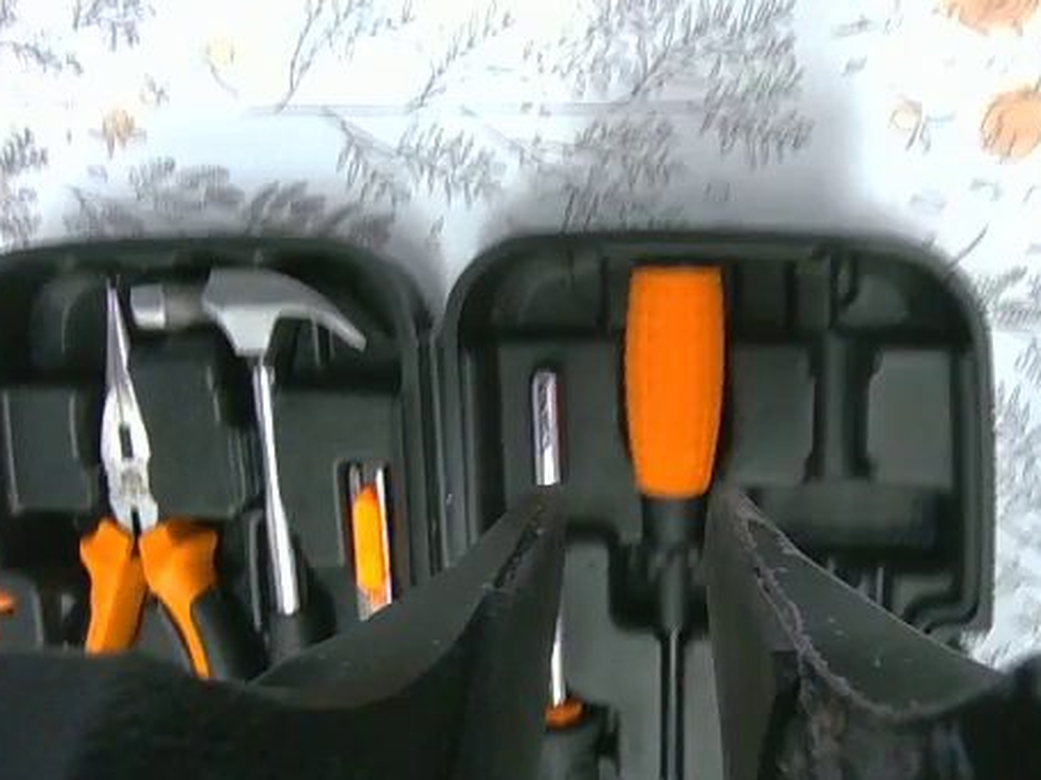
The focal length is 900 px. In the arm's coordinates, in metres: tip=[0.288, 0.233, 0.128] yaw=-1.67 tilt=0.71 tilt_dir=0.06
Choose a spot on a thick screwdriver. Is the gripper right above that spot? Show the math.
Thick screwdriver: at (678, 305)
Where the gripper would land: (683, 404)
Error right in the image ~ -0.002 m
Error up in the image ~ 0.026 m
Image right, in the arm's axes = (cos(yaw), sin(yaw)) = (cos(-1.67), sin(-1.67)) = (-0.099, -0.995)
Image up, in the arm's axes = (-sin(yaw), cos(yaw)) = (0.995, -0.099)
Move = error right * image right + error up * image up = -0.002 * (-0.099, -0.995) + 0.026 * (0.995, -0.099) = (0.026, -0.001) m
Goal = tip + move = (0.288, 0.233) + (0.026, -0.001) = (0.314, 0.232) m
Length of the move = sqrt(0.026**2 + (-0.001)**2) = 0.026 m
Lined up (within 0.02 m)? 0.026 >= 0.02, so no
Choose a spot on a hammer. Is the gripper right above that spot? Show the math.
Hammer: at (245, 303)
Where the gripper would land: (683, 404)
Error right in the image ~ -0.126 m
Error up in the image ~ 0.026 m
Image right, in the arm's axes = (cos(yaw), sin(yaw)) = (cos(-1.67), sin(-1.67)) = (-0.099, -0.995)
Image up, in the arm's axes = (-sin(yaw), cos(yaw)) = (0.995, -0.099)
Move = error right * image right + error up * image up = -0.126 * (-0.099, -0.995) + 0.026 * (0.995, -0.099) = (0.038, 0.123) m
Goal = tip + move = (0.288, 0.233) + (0.038, 0.123) = (0.326, 0.356) m
Length of the move = sqrt(0.038**2 + 0.123**2) = 0.129 m
Lined up (within 0.02 m)? 0.129 >= 0.02, so no
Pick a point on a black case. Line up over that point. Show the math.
Black case: at (829, 314)
Where the gripper would land: (683, 404)
Error right in the image ~ 0.038 m
Error up in the image ~ 0.023 m
Image right, in the arm's axes = (cos(yaw), sin(yaw)) = (cos(-1.67), sin(-1.67)) = (-0.099, -0.995)
Image up, in the arm's axes = (-sin(yaw), cos(yaw)) = (0.995, -0.099)
Move = error right * image right + error up * image up = 0.038 * (-0.099, -0.995) + 0.023 * (0.995, -0.099) = (0.019, -0.040) m
Goal = tip + move = (0.288, 0.233) + (0.019, -0.040) = (0.307, 0.193) m
Length of the move = sqrt(0.019**2 + (-0.040)**2) = 0.044 m
Lined up before the move (within 0.02 m)? 0.044 >= 0.02, so no
